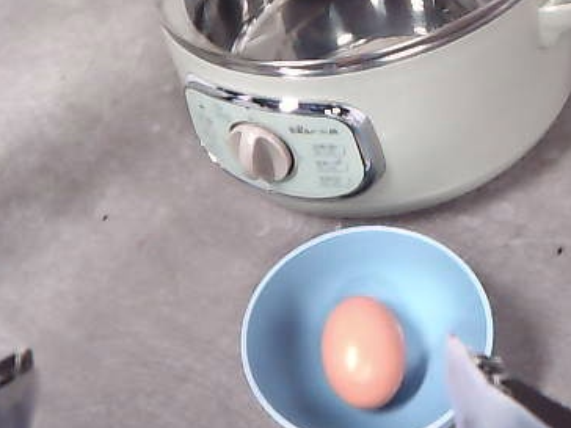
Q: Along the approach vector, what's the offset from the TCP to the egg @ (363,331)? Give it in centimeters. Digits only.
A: 20.0
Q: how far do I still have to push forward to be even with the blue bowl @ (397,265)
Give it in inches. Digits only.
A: 9.2
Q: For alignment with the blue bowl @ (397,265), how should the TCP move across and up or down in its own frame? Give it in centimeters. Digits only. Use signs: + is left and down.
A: (-8.1, 8.3)
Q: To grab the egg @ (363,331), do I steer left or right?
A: right
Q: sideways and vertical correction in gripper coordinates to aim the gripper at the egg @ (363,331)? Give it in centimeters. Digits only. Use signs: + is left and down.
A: (-5.9, 10.5)
